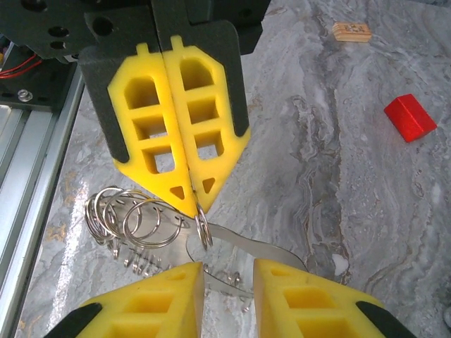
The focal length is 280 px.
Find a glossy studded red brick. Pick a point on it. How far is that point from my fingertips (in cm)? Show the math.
Where the fingertips would meet: pixel (229, 273), depth ~ 9.3 cm
Glossy studded red brick: pixel (404, 112), depth ~ 37.4 cm
Ahead = object depth - fingertip depth = 37.4 - 9.3 = 28.1 cm
Right of the fingertips ~ 24.3 cm
Down from the fingertips ~ -11.4 cm
Total distance = sqrt(ahead**2 + right**2 + down**2) = sqrt(28.1**2 + 24.3**2 + (-11.4)**2) = 38.9 cm
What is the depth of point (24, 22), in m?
0.087
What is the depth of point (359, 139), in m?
0.371
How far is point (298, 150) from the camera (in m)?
0.344
